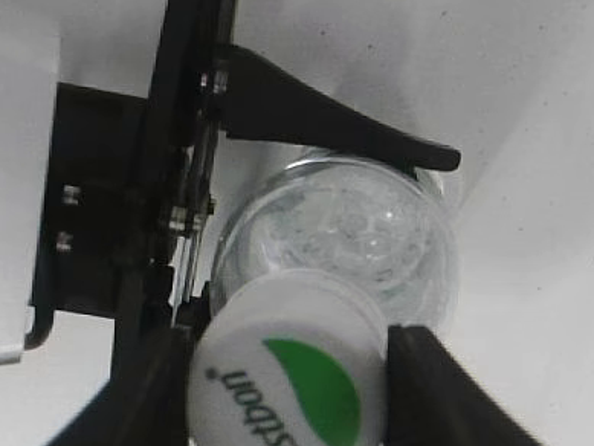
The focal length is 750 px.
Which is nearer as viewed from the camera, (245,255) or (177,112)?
(245,255)

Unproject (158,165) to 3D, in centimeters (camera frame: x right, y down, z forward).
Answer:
(-3.5, -1.4, 18.7)

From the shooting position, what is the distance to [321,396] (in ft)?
0.332

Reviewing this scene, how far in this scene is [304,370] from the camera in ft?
0.331

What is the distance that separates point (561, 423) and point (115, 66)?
0.689 feet

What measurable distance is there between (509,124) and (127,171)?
139 millimetres

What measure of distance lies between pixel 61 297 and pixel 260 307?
10.7 centimetres

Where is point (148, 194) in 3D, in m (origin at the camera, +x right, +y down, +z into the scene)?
(-0.036, -0.007, 0.182)

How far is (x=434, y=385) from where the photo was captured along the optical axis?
3.78 inches

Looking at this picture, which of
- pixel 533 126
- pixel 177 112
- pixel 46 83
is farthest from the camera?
pixel 533 126

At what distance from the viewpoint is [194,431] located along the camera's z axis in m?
0.105

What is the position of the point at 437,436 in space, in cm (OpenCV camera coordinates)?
(1.7, 2.5, 8.8)

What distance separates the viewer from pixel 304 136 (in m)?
0.196

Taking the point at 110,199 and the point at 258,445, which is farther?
the point at 110,199

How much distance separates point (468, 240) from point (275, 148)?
0.251 ft

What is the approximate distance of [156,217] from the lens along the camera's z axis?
186mm

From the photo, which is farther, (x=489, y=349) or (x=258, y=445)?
(x=489, y=349)

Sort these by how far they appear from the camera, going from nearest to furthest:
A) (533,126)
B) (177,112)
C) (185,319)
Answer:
1. (177,112)
2. (185,319)
3. (533,126)

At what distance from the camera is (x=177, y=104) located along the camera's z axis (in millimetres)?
191

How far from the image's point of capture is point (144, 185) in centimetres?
18.2

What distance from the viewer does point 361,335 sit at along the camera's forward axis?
105mm

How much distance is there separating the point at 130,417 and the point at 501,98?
20.2 cm

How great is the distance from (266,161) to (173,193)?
86 millimetres
